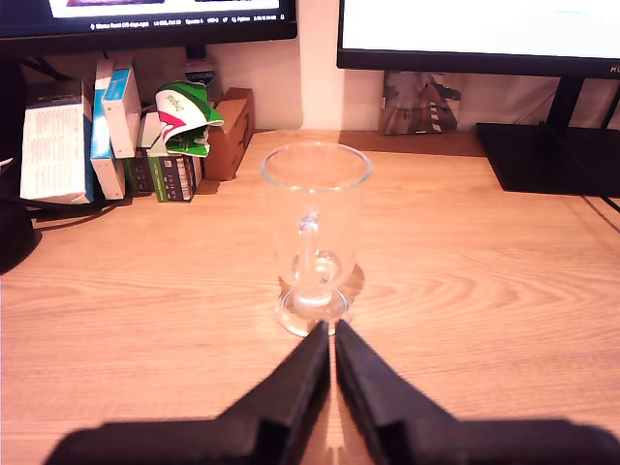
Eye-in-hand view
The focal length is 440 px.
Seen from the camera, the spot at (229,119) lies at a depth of 46 centimeters.
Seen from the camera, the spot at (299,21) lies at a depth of 50 centimeters.
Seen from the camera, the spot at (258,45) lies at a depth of 52 centimeters.
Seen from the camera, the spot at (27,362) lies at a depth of 26 centimeters.
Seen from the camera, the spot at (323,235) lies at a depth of 24 centimeters.
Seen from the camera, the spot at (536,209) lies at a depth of 42 centimeters.
